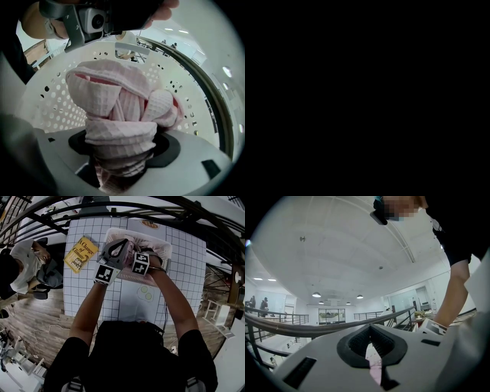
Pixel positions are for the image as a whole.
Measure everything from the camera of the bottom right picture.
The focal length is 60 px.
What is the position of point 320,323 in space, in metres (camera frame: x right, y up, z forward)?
(-5.278, -3.212, 4.932)

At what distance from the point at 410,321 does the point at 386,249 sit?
9.701ft

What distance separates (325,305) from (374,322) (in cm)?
716.1

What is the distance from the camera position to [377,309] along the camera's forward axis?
497.9 centimetres

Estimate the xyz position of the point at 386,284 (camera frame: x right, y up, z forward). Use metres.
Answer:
(1.330, 0.771, 4.087)

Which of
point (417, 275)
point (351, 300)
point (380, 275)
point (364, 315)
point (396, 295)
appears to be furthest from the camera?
point (351, 300)

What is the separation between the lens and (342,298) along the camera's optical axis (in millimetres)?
6499

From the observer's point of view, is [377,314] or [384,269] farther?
[377,314]

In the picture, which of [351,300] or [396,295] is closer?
[396,295]

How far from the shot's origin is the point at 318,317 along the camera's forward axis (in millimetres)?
5074

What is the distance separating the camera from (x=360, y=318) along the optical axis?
6216 millimetres

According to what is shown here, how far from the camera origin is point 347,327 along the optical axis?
399 millimetres

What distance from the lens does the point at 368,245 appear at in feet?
6.479

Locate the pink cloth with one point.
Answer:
[374,368]

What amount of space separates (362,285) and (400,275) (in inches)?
127.23

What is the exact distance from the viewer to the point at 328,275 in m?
3.340

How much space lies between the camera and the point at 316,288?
13.726ft

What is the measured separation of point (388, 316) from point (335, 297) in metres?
6.702
